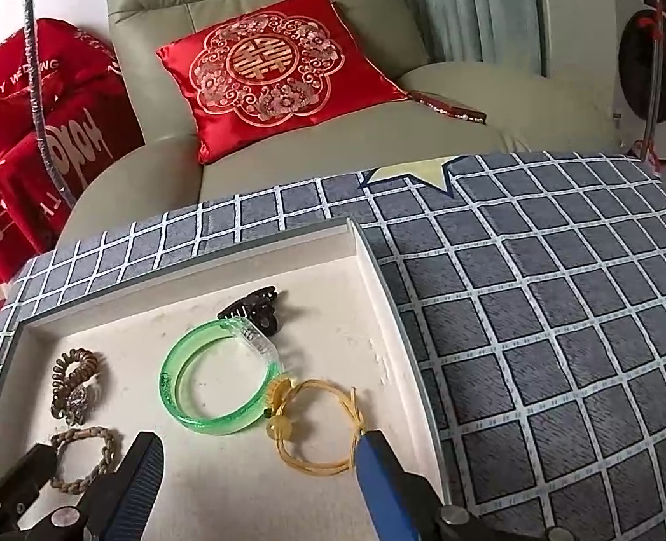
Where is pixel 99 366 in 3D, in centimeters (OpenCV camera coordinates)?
(-17.0, 6.7, 24.4)

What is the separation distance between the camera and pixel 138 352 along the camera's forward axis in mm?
249

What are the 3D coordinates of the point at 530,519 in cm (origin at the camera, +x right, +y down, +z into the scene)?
(10.3, 11.1, 14.4)

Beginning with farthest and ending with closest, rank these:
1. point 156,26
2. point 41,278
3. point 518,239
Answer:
point 156,26 > point 41,278 > point 518,239

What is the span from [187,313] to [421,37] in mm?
1019

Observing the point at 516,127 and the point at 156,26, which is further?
the point at 156,26

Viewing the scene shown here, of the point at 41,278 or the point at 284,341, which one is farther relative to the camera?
the point at 41,278

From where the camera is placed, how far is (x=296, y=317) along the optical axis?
25.0 cm

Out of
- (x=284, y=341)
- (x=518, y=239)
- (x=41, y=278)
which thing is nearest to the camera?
(x=284, y=341)

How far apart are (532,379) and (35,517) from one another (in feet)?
1.057

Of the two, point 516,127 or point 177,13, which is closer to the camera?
point 516,127

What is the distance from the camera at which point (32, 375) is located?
0.805ft

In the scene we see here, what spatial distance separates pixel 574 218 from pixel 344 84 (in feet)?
1.793

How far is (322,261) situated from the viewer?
0.923ft

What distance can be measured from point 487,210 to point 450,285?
93 mm

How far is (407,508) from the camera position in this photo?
0.077 meters

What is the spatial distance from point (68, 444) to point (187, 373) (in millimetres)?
102

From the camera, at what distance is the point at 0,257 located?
646 millimetres

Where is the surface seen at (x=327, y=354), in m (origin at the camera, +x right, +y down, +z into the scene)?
(-0.003, 0.049, 0.227)

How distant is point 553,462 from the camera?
0.162 m

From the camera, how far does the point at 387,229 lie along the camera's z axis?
0.303m

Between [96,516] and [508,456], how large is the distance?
184 millimetres

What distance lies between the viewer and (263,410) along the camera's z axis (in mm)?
196
